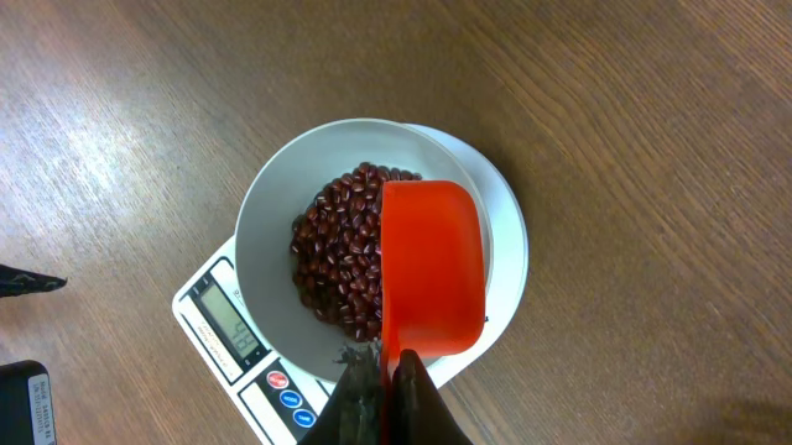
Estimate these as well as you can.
How wide does the hand have to open to take the orange scoop? Answer: 0.029m
What's the biggest dimension of the orange scoop? Answer: 0.051m
Okay, the beans versus the scale: which one's closer to the camera? Answer: the beans
which is deeper the bowl or the orange scoop Answer: the bowl
